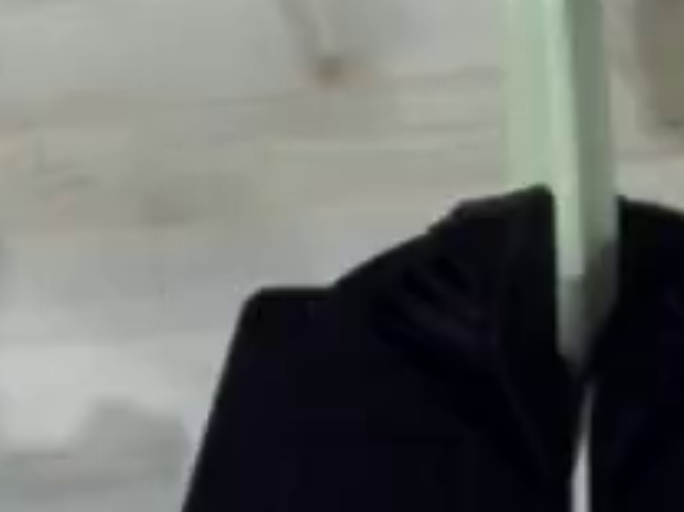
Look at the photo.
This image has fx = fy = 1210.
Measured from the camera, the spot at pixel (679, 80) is 43 centimetres away.
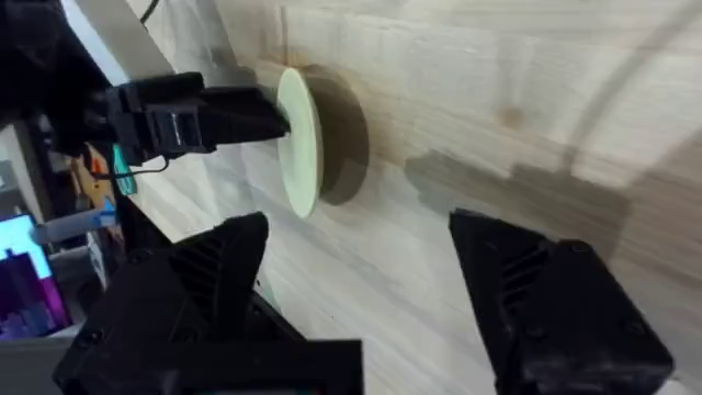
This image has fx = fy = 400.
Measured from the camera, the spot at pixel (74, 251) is 192 centimetres away.
